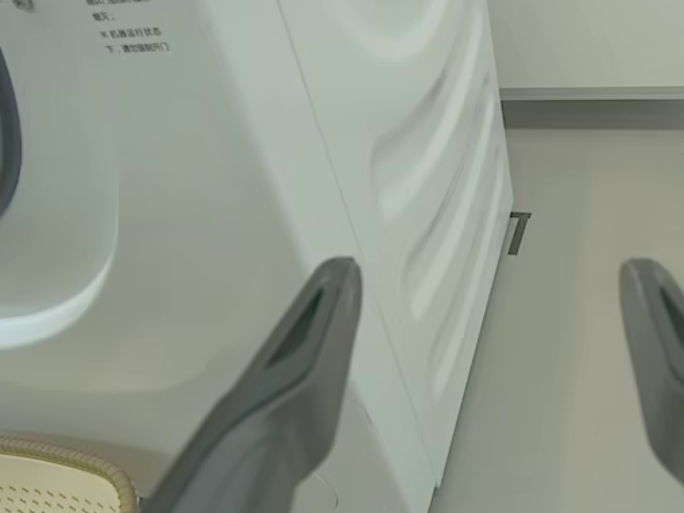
<question>How far apart, point to point, are the spot at x=257, y=70 and the spot at x=359, y=43?
A. 5.2 cm B. 11.4 cm</question>
<answer>B. 11.4 cm</answer>
<question>what is distance of the spot at x=359, y=43 to the camera
A. 9.7 cm B. 38.7 cm C. 4.8 cm D. 19.4 cm</question>
<answer>B. 38.7 cm</answer>
<question>Of the two, the spot at x=257, y=70 and the spot at x=33, y=300, which is closest to the camera?
A. the spot at x=257, y=70 B. the spot at x=33, y=300</question>
<answer>A. the spot at x=257, y=70</answer>
<question>Tell me the distance from the camera to the spot at x=217, y=209.
A. 22.5 cm B. 32.5 cm C. 47.1 cm</question>
<answer>B. 32.5 cm</answer>
<question>How far is the spot at x=33, y=300 away from the spot at x=34, y=400?
A. 2.3 cm B. 9.8 cm C. 1.1 cm D. 4.8 cm</question>
<answer>B. 9.8 cm</answer>
<question>Which has more distance from the camera: the spot at x=34, y=400 or the spot at x=319, y=246?
A. the spot at x=34, y=400 B. the spot at x=319, y=246</question>
<answer>A. the spot at x=34, y=400</answer>
<question>Could you check if the spot at x=2, y=33 is closer to the camera than 20 cm?
A. Yes B. No</question>
<answer>B. No</answer>
<question>Can you estimate how far the spot at x=2, y=33 is from the spot at x=217, y=209?
A. 1.3 cm B. 12.0 cm C. 5.7 cm D. 2.7 cm</question>
<answer>B. 12.0 cm</answer>
